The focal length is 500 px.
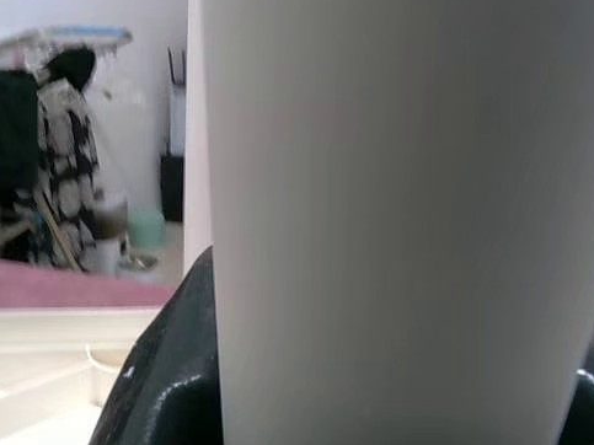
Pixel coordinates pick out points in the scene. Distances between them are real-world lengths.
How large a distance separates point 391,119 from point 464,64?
11mm

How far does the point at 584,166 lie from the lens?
6.3cm

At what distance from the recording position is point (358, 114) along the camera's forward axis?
0.061 m

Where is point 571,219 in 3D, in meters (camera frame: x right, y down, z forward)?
(0.036, 0.000, 0.065)

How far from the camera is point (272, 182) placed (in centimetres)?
6.6

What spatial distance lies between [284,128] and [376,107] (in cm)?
1.2

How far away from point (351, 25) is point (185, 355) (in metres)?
0.047

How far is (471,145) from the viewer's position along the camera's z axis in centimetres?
6.1

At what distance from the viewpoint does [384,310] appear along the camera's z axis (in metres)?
0.067

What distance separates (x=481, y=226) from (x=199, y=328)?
41 millimetres

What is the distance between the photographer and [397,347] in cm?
6.9

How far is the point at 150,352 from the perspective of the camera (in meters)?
0.067

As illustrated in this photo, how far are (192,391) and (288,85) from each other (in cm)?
4.0

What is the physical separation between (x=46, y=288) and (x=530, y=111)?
0.584 meters

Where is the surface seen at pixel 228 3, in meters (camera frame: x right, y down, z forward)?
(-0.009, -0.028, 0.063)

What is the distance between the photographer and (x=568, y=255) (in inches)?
2.61

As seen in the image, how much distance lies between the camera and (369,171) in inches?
2.47

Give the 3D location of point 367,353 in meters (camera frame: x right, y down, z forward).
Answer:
(0.010, 0.018, 0.069)
